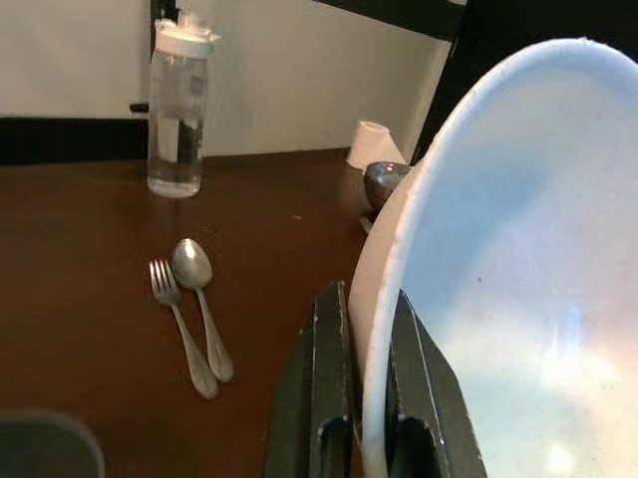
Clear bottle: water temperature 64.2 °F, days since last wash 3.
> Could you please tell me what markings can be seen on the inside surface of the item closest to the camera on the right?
It has a few small dark specks on a pale, shiny surface.
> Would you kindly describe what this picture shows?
A dark gripper holds a white dish by its rim above a dark brown table with a fork, a spoon, a clear bottle with a white lid, a metal bowl and a white roll-like item.
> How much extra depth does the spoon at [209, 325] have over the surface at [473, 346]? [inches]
About 9.5 inches.
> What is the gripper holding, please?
The rim of a white dish
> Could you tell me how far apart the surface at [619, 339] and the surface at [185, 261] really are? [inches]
Close to 14.6 inches.
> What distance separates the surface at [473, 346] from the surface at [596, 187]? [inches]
Approximately 2.6 inches.
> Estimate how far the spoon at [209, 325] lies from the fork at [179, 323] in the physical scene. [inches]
About 1.0 inches, straight-line.
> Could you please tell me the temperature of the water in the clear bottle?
The water temperature is 64.2 °F.
